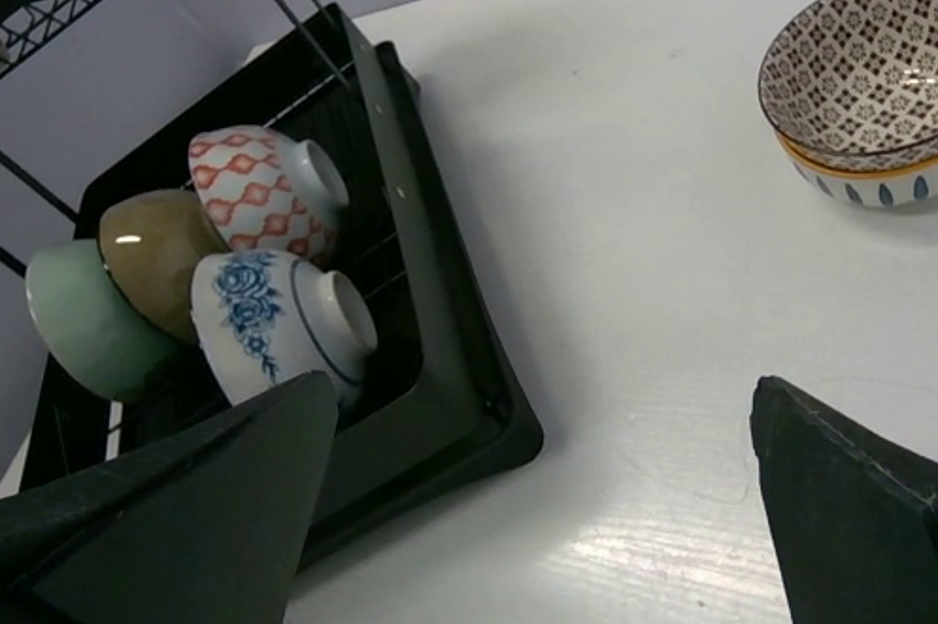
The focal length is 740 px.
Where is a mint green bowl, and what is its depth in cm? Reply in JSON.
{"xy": [89, 328], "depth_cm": 45.0}
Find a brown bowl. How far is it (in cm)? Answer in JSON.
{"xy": [157, 234], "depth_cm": 45.1}
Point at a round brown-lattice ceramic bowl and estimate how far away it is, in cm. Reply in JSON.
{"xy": [895, 65], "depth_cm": 39.4}
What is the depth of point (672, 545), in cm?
35.2
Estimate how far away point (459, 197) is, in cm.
55.7
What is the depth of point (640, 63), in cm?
53.7
